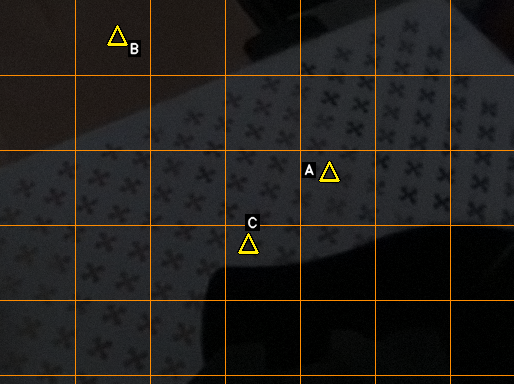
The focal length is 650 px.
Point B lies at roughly 0.45m from the camera.
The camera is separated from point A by 0.22m.
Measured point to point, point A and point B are 0.27m apart.
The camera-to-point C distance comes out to 0.21m.
